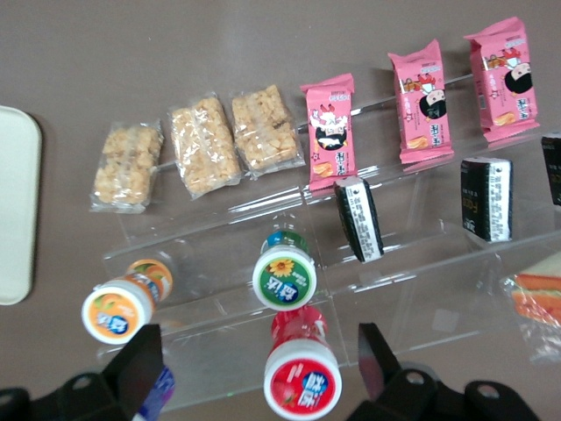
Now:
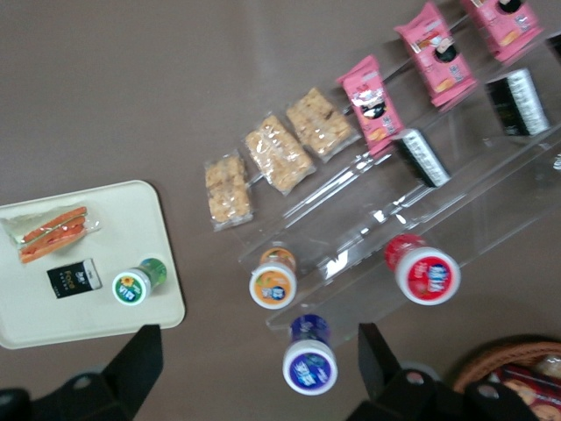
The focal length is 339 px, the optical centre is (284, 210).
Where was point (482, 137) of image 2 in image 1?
[439, 216]
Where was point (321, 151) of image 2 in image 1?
[252, 163]
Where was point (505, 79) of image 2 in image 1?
[487, 165]
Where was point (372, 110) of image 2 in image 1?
[328, 139]
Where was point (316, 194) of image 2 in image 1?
[231, 210]
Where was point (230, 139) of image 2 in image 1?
[156, 105]
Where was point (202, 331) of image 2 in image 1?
[43, 320]
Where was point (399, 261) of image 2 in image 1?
[277, 347]
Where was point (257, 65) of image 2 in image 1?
[219, 31]
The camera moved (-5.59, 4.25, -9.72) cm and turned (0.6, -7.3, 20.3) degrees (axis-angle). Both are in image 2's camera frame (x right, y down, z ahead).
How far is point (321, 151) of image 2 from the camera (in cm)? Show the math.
Same point in image 1: (252, 163)
Lens distortion: small
Without the rotation = (252, 163) rotated by (-0.6, 7.3, -20.3) degrees = (281, 173)
Disparity in x = 281 - 321 = -40 px
Pixels from centre = 281 - 284 = -3 px
Depth = (focal length · move right - pixels from centre · move ahead) / disparity = (339 · (-5.59) - (-3) · (-9.72)) / (-40) = (-1895.01 - 29.16) / (-40) = -1924.17 / (-40) = 48.1 cm
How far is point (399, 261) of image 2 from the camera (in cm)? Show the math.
Same point in image 1: (277, 347)
Lens distortion: small
Without the rotation = (277, 347) rotated by (-0.6, 7.3, -20.3) degrees = (369, 339)
Disparity in y = 339 - 261 = 78 px
Pixels from centre = 339 - 210 = 129 px
Depth = (focal length · move down - pixels from centre · move ahead) / disparity = (339 · 4.25 - 129 · (-9.72)) / 78 = (1440.75 - (-1253.88)) / 78 = 2694.63 / 78 = 34.5 cm
